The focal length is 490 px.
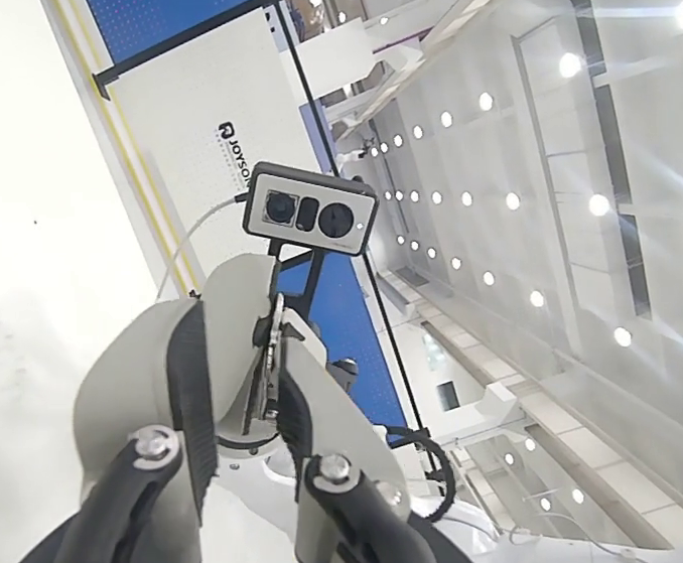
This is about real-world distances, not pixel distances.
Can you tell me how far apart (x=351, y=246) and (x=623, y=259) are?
5.346 metres

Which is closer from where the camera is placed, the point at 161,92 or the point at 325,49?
the point at 161,92

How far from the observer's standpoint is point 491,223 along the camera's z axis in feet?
20.691

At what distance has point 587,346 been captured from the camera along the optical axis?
5.614 m

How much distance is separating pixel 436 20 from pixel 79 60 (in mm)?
3897

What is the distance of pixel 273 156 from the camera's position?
305.9cm

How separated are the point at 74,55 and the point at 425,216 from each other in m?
5.218

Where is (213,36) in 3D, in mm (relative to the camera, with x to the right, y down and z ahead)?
(-743, -1412, 2884)

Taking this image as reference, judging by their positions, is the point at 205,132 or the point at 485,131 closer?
the point at 205,132

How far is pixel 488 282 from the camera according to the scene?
6.719 meters

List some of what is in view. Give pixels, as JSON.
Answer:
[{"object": "key", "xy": [268, 370]}]

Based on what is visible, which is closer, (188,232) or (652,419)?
(188,232)

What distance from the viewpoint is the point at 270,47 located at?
2931 millimetres

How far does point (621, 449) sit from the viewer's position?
532.7cm

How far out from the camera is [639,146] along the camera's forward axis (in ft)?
14.852

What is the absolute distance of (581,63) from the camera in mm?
4745

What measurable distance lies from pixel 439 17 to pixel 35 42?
5.649 meters

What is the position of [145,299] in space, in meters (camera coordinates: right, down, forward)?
(-0.217, 0.018, 0.516)
